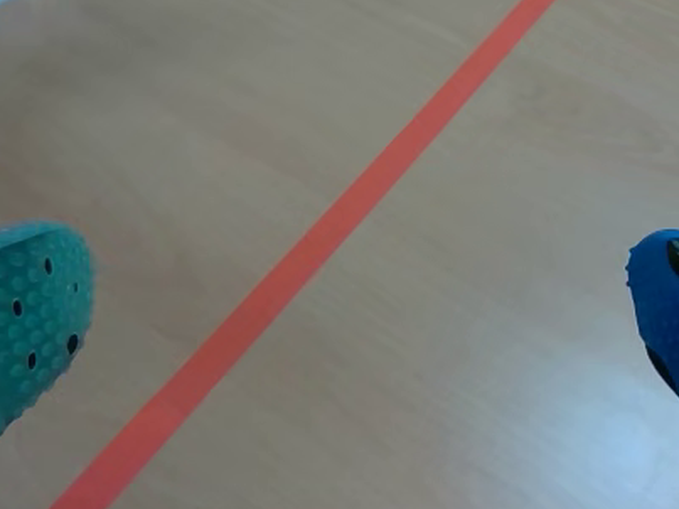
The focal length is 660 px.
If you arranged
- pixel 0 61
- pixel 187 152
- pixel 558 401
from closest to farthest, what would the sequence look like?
1. pixel 558 401
2. pixel 187 152
3. pixel 0 61

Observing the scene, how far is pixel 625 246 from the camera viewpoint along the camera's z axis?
13.94 inches

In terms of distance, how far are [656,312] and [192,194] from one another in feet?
1.076

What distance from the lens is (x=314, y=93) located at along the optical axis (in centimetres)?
43.2

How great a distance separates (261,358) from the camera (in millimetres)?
337

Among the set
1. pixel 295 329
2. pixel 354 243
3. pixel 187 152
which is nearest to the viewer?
pixel 295 329

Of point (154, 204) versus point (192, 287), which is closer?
point (192, 287)

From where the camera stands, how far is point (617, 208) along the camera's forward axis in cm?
36.8

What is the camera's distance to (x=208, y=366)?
0.337 metres

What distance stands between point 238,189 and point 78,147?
0.347 feet

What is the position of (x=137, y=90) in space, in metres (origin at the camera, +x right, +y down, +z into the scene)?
(-0.130, -0.107, 0.443)

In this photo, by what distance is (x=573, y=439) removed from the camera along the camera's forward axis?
0.301 metres

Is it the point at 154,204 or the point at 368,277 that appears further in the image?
the point at 154,204

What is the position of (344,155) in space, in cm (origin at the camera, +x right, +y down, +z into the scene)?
(0.4, -6.0, 40.3)

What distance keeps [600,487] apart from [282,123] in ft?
0.905

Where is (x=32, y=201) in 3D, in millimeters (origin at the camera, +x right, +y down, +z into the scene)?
(-174, -31, 399)

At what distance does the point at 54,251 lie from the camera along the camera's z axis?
108 mm

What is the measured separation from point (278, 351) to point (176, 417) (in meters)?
0.056

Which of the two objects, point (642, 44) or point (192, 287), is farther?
point (642, 44)

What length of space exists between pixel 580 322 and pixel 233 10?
327 mm

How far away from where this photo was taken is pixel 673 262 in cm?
9.3

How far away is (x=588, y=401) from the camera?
0.310 m

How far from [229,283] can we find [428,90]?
0.598 feet
